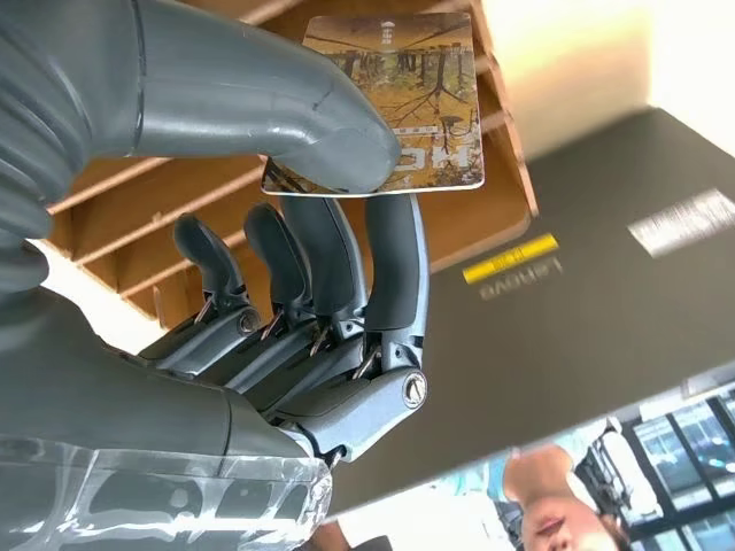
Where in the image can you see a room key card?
(404, 92)

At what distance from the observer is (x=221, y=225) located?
24.3 cm

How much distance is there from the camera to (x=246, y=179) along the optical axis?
0.234 metres

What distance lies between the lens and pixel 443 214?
262mm

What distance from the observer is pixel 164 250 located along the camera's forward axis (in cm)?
25.0

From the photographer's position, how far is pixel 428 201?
27.1 cm

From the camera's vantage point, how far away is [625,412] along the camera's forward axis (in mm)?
255

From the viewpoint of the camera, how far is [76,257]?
0.238 meters

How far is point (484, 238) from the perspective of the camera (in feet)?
0.792
